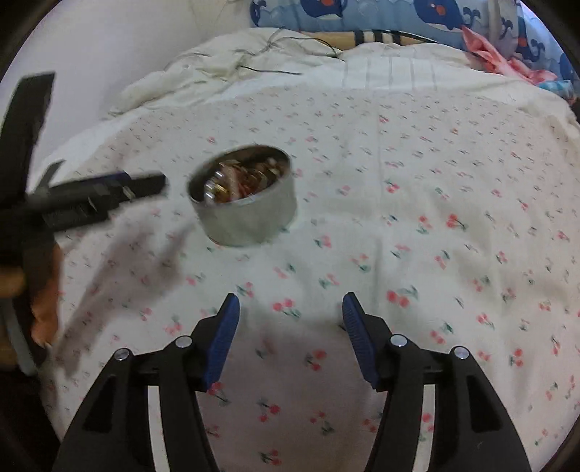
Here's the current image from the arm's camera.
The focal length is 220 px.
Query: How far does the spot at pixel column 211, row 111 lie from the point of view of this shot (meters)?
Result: 0.457 m.
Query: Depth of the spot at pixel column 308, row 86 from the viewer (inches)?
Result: 16.3 in.
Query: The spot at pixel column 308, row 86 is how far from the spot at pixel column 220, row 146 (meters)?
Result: 0.280 m.
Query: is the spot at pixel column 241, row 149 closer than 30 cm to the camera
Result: Yes.
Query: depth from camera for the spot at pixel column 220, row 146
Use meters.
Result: 0.303 m.
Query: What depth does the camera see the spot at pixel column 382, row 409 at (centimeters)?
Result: 8.8 cm.
